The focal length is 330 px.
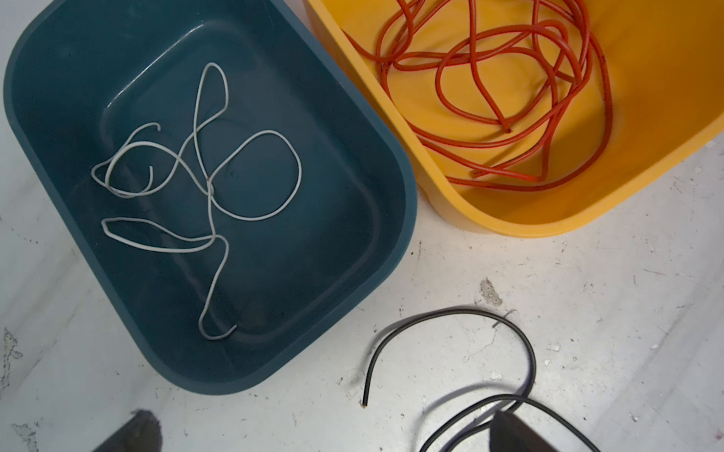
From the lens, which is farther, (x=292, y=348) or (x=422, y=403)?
(x=422, y=403)

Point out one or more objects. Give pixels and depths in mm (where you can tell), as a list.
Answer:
- teal plastic tub [80,48]: 207 mm
- loose black cable [461,309]

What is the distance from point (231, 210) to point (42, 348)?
0.17m

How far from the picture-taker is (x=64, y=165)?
186 mm

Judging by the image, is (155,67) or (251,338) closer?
(251,338)

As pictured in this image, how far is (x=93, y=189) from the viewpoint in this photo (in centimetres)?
19.6

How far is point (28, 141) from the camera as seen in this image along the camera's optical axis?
0.565 feet

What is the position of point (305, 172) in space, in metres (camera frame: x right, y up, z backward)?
(-0.041, 0.035, -0.232)

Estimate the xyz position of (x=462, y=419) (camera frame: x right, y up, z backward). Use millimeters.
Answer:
(62, -114, -209)

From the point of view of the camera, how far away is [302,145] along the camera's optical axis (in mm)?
235

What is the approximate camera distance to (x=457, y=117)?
23.9 centimetres

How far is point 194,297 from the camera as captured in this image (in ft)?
0.69

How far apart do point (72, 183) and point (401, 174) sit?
193mm

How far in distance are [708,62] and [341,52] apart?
0.18m

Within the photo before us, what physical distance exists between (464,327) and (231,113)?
0.705ft

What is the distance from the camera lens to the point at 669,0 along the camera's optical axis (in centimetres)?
19.7

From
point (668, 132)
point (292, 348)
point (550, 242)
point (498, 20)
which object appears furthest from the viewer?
point (498, 20)

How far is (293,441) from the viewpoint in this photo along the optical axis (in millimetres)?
206
